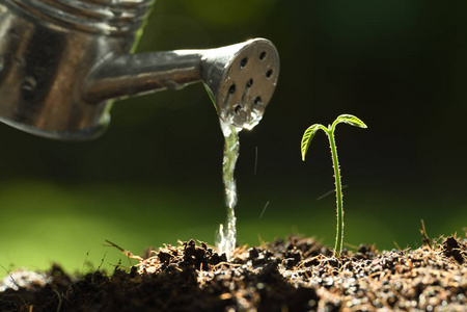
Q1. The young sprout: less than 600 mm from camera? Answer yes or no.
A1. yes

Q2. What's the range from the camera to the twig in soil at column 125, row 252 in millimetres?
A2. approx. 392 mm

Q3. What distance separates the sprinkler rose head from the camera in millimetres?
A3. approx. 378 mm

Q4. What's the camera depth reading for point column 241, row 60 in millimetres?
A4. approx. 373 mm

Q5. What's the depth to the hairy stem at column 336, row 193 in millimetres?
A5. approx. 376 mm

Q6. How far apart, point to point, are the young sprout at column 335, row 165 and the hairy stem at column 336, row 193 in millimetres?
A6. approx. 13 mm

